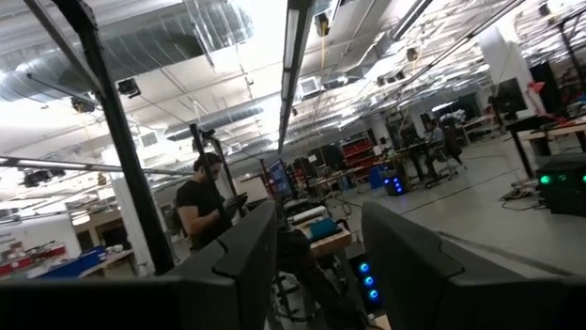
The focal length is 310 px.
viewer distance to the surface at 424,117: 20 ft
distance from camera to the surface at 231,132: 19 ft
the surface at 455,222 camera depth: 13 ft
camera range to the surface at 157,53: 9 ft
the surface at 424,117–the surface at 157,53 distance: 16 ft
Euclidean distance the surface at 71,94 to the surface at 231,132: 11 ft
the surface at 143,263/the surface at 71,94 farther from lens: the surface at 143,263
range to the surface at 562,201: 10 ft
